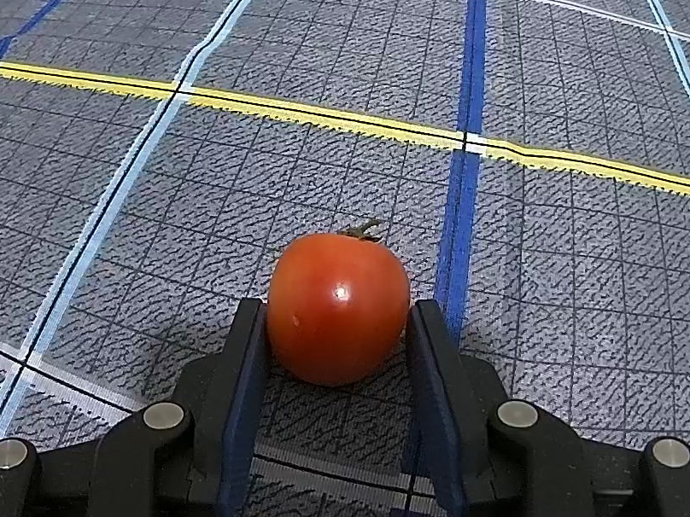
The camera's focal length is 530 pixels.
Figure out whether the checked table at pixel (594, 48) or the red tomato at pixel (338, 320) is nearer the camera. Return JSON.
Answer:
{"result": "red tomato"}
